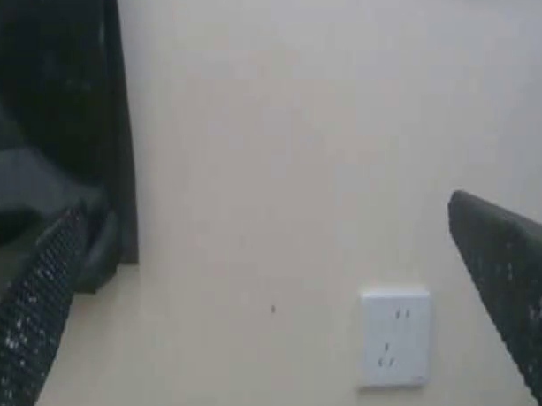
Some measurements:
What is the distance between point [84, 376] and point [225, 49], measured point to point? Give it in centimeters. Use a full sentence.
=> Point [84, 376] and point [225, 49] are 32.0 centimeters apart.
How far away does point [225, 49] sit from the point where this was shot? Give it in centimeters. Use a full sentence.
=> Relative to the camera, point [225, 49] sits at a depth of 46.4 centimeters.
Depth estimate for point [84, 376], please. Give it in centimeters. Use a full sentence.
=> The distance from the camera to point [84, 376] is 47.6 centimeters.
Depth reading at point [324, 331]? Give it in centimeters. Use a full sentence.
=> In this image, the depth of point [324, 331] is roughly 51.3 centimeters.
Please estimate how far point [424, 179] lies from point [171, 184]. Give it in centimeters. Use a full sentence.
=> The Euclidean distance from point [424, 179] to point [171, 184] measures 29.0 centimeters.
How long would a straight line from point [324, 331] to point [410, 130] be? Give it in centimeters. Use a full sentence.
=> The Euclidean distance from point [324, 331] to point [410, 130] measures 19.9 centimeters.
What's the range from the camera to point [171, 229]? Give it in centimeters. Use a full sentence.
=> The image puts point [171, 229] at a depth of 47.3 centimeters.
